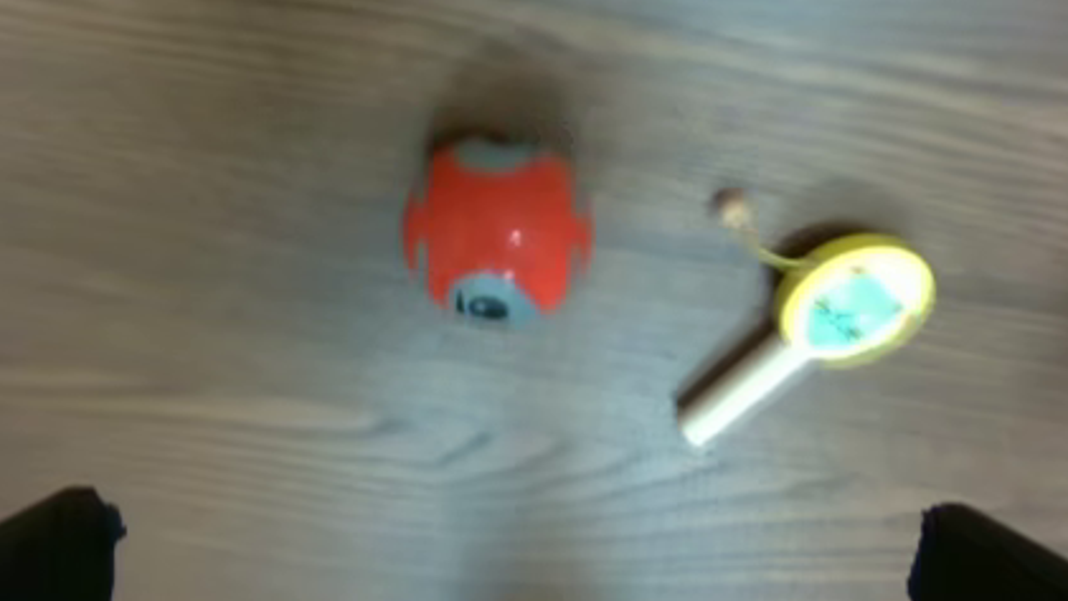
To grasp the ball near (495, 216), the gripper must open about 0.054 m.
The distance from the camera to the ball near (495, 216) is 0.227 m.
